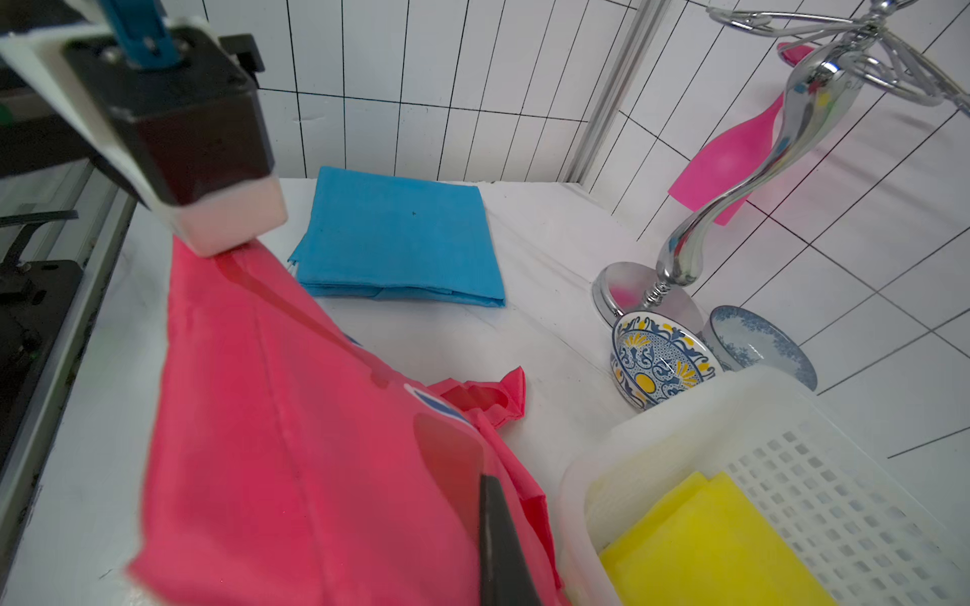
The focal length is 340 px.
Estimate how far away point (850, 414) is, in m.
0.404
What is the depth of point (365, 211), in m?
0.449
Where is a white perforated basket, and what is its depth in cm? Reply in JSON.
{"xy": [745, 425], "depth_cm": 30.0}
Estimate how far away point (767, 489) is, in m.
0.296
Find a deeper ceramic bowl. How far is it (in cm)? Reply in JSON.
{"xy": [662, 360], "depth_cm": 37.4}
